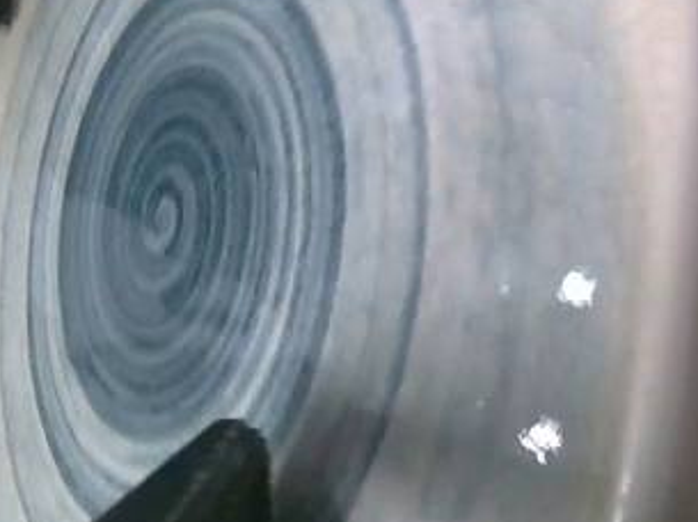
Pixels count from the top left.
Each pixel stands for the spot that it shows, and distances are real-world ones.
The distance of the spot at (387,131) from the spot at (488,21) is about 2 cm.
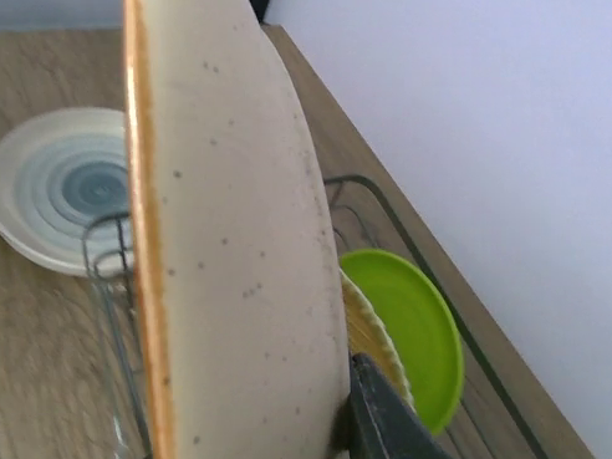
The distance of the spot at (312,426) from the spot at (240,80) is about 5 cm.
